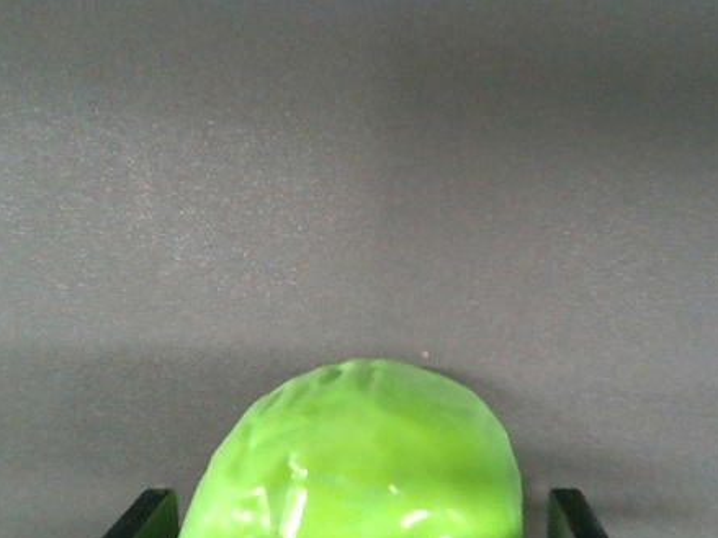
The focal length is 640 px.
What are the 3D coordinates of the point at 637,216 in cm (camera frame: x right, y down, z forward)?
(7.4, -1.4, 16.4)

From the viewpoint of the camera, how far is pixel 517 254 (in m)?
0.166

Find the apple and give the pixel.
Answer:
(350, 524)

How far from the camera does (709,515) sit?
158mm

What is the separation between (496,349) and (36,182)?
134mm

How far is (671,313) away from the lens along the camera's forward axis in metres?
0.161

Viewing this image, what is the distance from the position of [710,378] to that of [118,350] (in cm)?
15.8

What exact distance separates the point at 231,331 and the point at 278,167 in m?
0.046

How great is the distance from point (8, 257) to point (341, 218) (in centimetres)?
9.3

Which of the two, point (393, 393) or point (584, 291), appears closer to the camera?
point (393, 393)

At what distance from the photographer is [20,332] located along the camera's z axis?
0.584 feet

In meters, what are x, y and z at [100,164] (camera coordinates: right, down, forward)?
(-0.071, -0.029, 0.178)

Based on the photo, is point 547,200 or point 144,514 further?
point 547,200

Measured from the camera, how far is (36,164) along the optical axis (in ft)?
0.591

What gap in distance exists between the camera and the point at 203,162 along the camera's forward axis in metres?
0.176

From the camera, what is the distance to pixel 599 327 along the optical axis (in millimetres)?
163

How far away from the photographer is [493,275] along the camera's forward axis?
166 millimetres

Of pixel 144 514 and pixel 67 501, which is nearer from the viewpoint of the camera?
pixel 144 514
